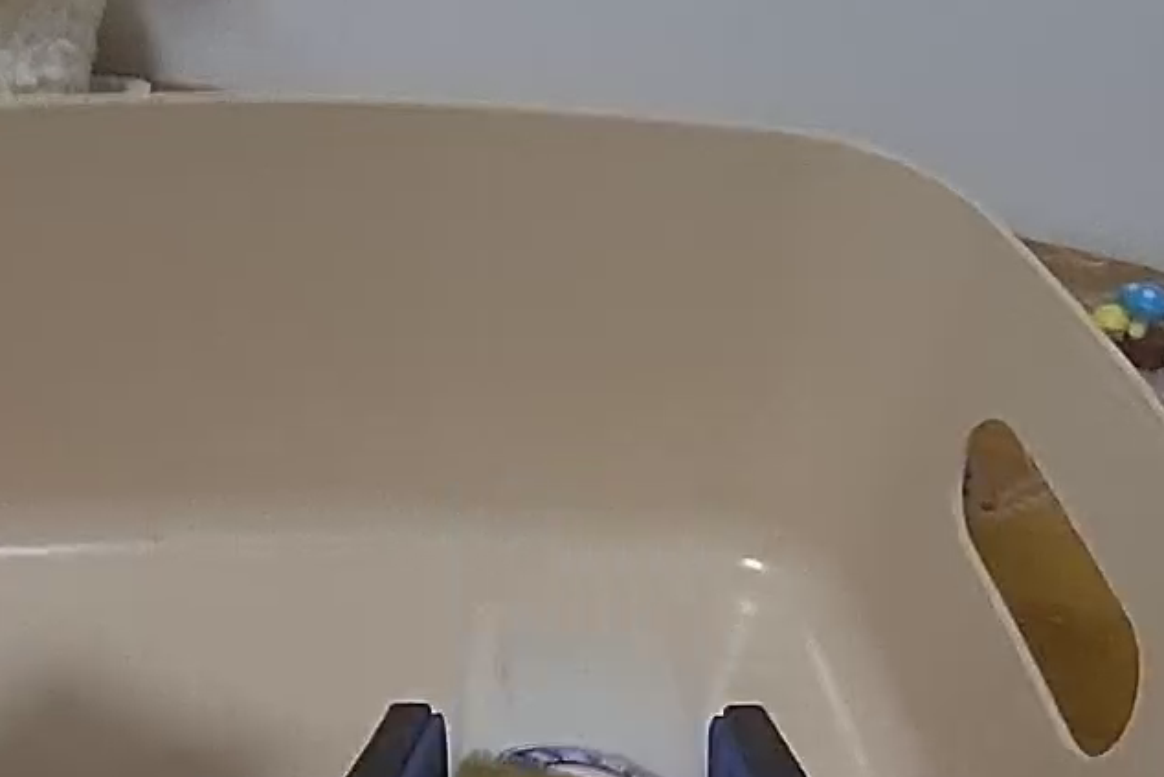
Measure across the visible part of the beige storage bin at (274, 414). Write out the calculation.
Actual size ~ 14.2 cm
Edge pixels: (341, 103), (341, 761)
Size in the image = 761 - 103 = 658 px
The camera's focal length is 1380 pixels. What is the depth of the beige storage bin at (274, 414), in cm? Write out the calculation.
Depth = focal length * actual size / size in the image = 1380 * 14.2 / 658 = 29.8 cm
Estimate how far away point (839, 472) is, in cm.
32.2
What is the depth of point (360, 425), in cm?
32.3
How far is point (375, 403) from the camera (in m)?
0.320
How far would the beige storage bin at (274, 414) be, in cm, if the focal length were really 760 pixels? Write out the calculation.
Depth = focal length * actual size / size in the image = 760 * 14.2 / 658 = 16.4 cm
